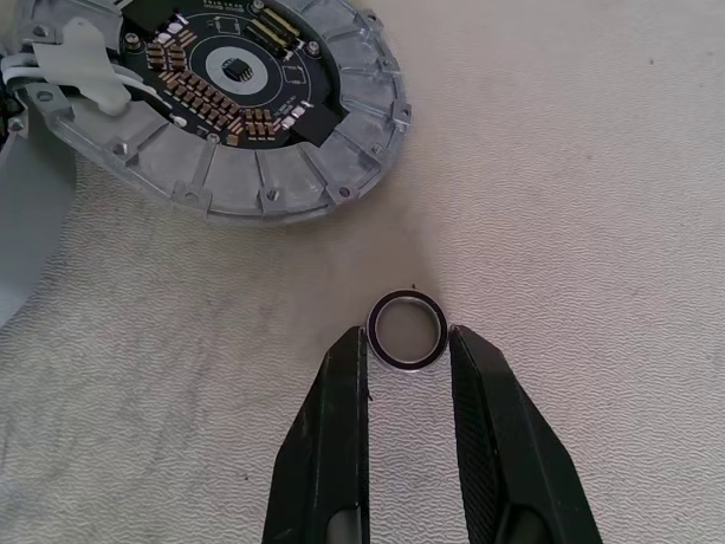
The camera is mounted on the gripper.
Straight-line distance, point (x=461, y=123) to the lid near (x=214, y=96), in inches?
Approximately 2.7in.
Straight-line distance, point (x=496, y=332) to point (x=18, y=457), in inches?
Approximately 4.3in.
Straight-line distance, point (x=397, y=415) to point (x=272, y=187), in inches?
Approximately 2.4in.
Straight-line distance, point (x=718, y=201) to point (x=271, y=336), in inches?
Approximately 5.5in.
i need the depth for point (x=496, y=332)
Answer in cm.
Point (x=496, y=332) sits about 11.7cm away.
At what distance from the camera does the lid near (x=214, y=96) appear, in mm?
About 114mm from the camera.
